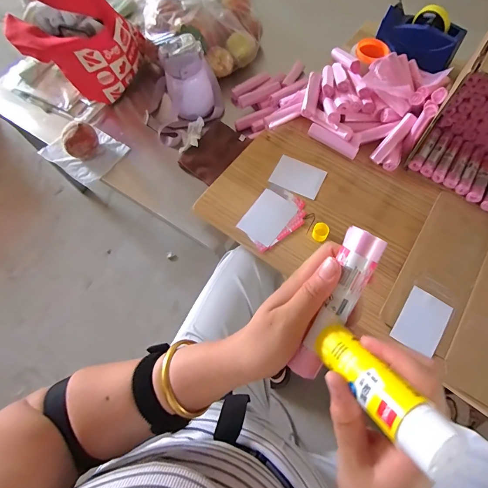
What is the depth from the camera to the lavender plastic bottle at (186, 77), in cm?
78.7
